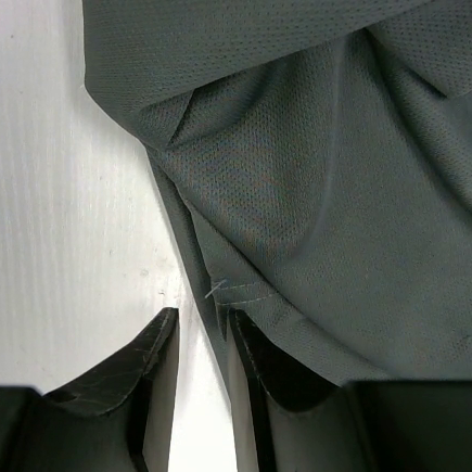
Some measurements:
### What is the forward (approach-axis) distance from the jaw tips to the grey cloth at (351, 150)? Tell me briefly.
3.6cm forward.

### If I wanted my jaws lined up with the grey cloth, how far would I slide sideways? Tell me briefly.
Probably 4.9cm right.

